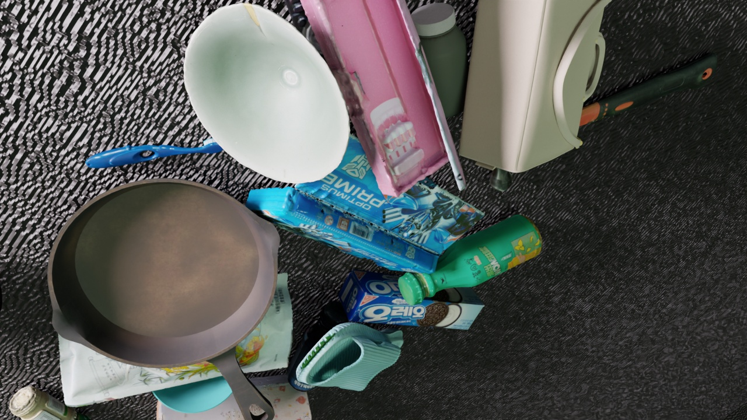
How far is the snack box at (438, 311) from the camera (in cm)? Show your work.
Edge pixels: (338, 293), (480, 312)
Real size ~ 21.4 cm
Size in the image = sqrt((480 - 338)**2 + (312 - 293)**2) = 143 px
Focal length ~ 540 px
Distance = focal length * real size / size in the image = 540 * 21.4 / 143 = 80.8 cm
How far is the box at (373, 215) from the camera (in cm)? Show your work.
Edge pixels: (246, 203), (483, 215)
Real size ~ 27.7 cm
Size in the image = sqrt((483 - 246)**2 + (215 - 203)**2) = 237 px
Distance = focal length * real size / size in the image = 540 * 27.7 / 237 = 63.1 cm
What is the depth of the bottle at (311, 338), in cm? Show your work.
Edge pixels: (339, 302), (295, 389)
Real size ~ 14.5 cm
Size in the image = sqrt((339 - 295)**2 + (389 - 302)**2) = 97 px
Distance = focal length * real size / size in the image = 540 * 14.5 / 97 = 80.7 cm
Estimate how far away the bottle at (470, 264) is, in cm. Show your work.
Edge pixels: (402, 296), (537, 228)
Real size ~ 21.3 cm
Size in the image = sqrt((537 - 402)**2 + (296 - 228)**2) = 151 px
Distance = focal length * real size / size in the image = 540 * 21.3 / 151 = 76.2 cm
